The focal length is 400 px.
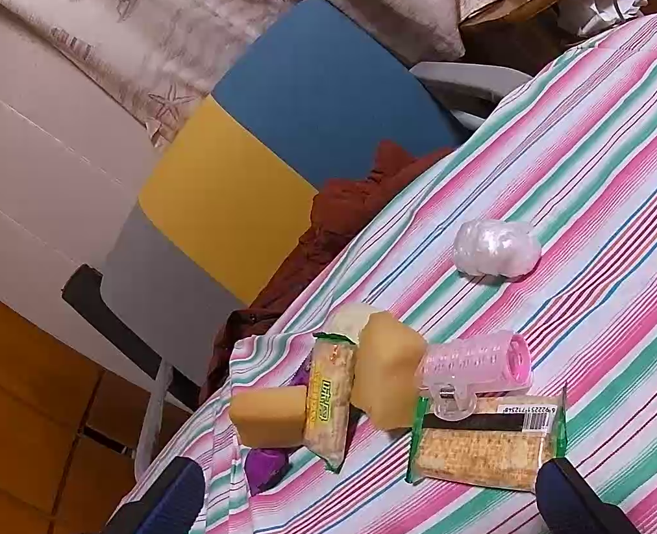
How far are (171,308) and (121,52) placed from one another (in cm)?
78.0

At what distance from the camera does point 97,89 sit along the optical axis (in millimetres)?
997

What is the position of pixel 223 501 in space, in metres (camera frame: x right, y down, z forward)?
(-0.125, 0.255, 0.378)

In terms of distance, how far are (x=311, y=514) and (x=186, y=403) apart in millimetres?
1164

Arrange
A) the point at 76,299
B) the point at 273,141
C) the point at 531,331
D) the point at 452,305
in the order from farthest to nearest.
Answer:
the point at 76,299 > the point at 273,141 > the point at 452,305 > the point at 531,331

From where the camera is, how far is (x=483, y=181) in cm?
35.6

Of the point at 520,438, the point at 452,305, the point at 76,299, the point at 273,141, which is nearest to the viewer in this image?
the point at 520,438

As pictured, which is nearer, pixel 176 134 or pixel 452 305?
pixel 452 305

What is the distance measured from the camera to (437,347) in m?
0.233

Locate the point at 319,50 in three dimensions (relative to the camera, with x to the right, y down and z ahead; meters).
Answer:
(-0.034, -0.519, 0.848)

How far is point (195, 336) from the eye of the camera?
3.674ft

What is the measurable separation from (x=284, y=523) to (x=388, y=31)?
3.278ft

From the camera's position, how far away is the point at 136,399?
4.805ft

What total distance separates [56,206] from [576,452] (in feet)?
4.914

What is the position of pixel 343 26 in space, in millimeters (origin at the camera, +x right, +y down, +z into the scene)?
(20, -582, 832)

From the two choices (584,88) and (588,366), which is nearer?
(588,366)

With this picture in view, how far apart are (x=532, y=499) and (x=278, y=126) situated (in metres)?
0.902

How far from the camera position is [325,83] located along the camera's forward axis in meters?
0.866

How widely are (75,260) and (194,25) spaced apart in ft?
2.891

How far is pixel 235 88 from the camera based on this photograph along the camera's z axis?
89.0cm

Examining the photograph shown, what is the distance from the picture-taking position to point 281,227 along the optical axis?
985 millimetres

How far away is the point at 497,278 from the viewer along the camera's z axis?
273 mm

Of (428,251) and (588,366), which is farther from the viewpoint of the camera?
(428,251)
